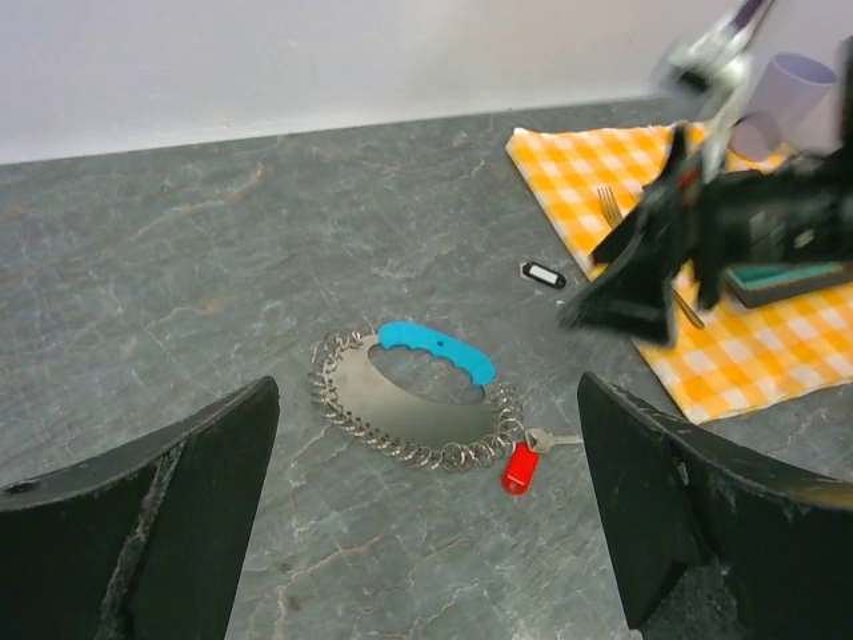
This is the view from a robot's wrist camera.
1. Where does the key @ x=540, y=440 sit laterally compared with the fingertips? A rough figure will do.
right: 94 millimeters
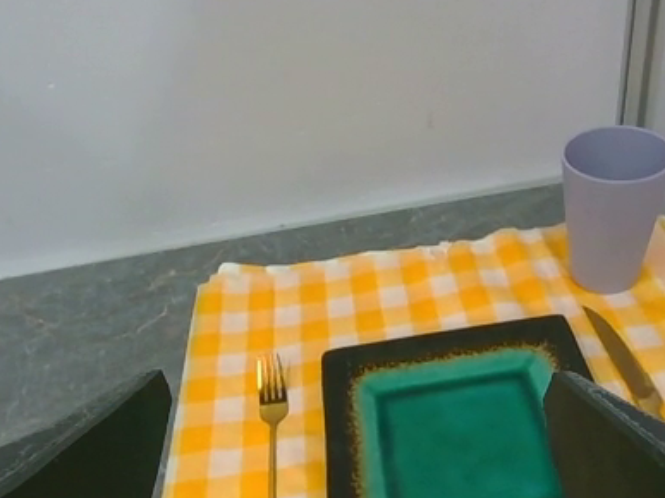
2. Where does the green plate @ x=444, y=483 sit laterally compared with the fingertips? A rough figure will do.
right: 60 millimeters
